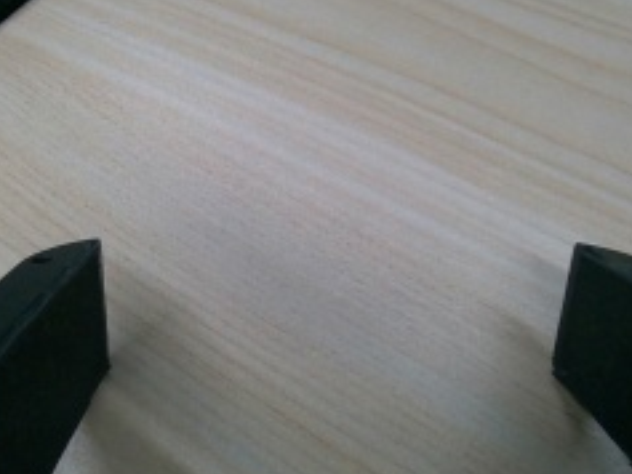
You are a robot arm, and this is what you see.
- How far into the scene is pixel [598, 49], counting from the camera, in millimetres? Just the number.
= 145
- Report the depth value at pixel [326, 33]. Answer in millimetres. Just the number.
= 142
- how far apart pixel [22, 123] and pixel [598, 49]
Answer in millimetres. Just the number.
= 137
